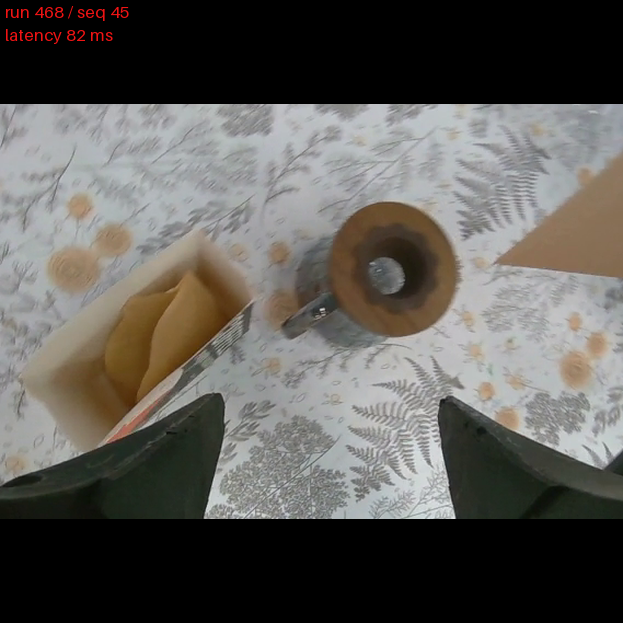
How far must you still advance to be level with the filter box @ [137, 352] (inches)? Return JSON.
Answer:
{"value_in": 4.4}
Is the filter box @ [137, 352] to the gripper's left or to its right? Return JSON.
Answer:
{"value": "left"}
